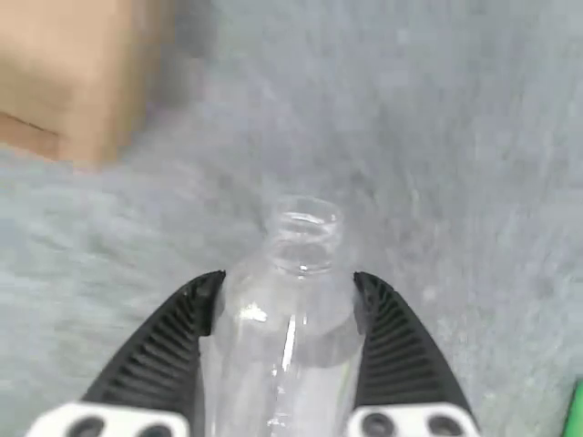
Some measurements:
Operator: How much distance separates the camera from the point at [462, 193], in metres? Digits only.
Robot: 0.229
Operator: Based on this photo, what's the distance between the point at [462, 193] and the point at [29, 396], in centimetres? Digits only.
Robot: 25.7
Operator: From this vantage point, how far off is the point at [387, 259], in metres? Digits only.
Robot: 0.230
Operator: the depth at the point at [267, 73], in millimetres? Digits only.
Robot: 205
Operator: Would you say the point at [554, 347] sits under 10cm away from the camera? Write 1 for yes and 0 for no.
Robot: 0
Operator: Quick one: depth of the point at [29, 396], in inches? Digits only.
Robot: 8.6
